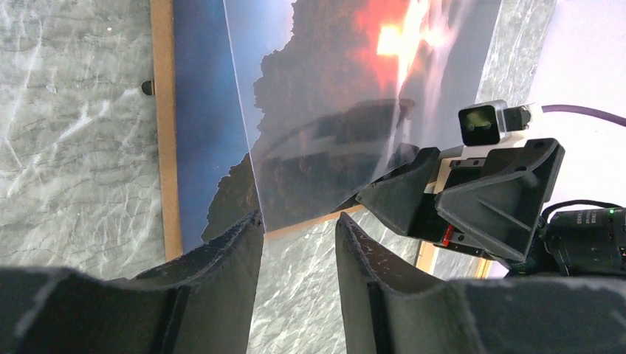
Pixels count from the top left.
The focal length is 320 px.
**Next: the spot at pixel 294,198 or the spot at pixel 201,316, which is closer to the camera?**
spot at pixel 201,316

**Next: the spot at pixel 588,283 or the spot at pixel 367,94, which is closer to the camera?**
spot at pixel 588,283

**Next: the spot at pixel 233,60 or the spot at pixel 122,128, which is closer to the camera?**
spot at pixel 122,128

**How far back from the lens is the spot at pixel 497,159 in cm? No need to be exact.**
28

**Straight-line distance, the spot at pixel 122,128 to the spot at pixel 497,159 in cm? No need to be exact.**
29

